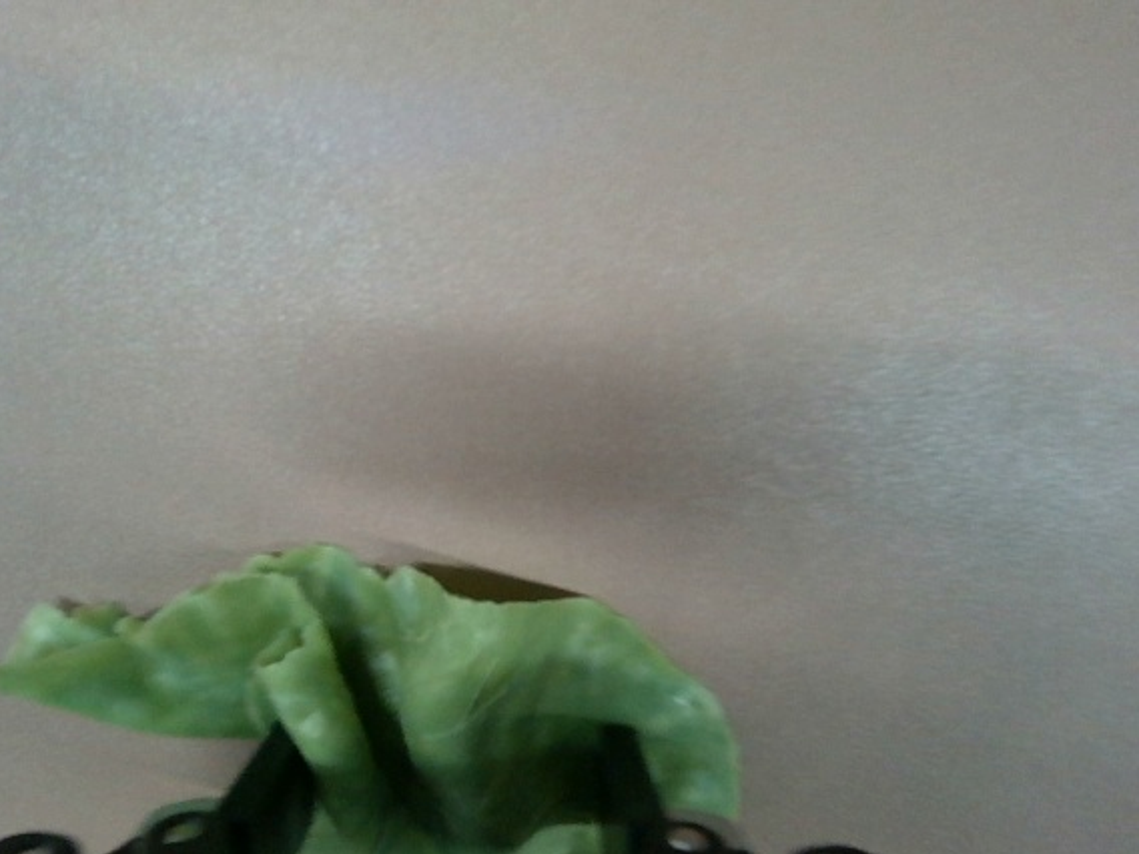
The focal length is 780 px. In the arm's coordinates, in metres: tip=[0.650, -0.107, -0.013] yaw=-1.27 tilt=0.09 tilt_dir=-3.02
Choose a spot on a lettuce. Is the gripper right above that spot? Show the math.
Lettuce: pixel (428, 752)
Spot straight below the gripper: (454, 783)
Error right in the picture ≈ -0.002 m
Error up in the picture ≈ 0.024 m
Picture right, in the arm's axes = (cos(yaw), sin(yaw)) = (cos(-1.27), sin(-1.27)) = (0.296, -0.955)
Picture up, in the arm's axes = (-sin(yaw), cos(yaw)) = (0.955, 0.296)
Move = error right × picture right + error up × picture up = -0.002 × (0.296, -0.955) + 0.024 × (0.955, 0.296) = (0.022, 0.009) m
Goal = tip + move = (0.650, -0.107) + (0.022, 0.009) = (0.672, -0.098) m
Length of the move = √(0.022² + 0.009²) = 0.024 m
Lined up (within 0.02 m)? 0.024 ≥ 0.02, so no
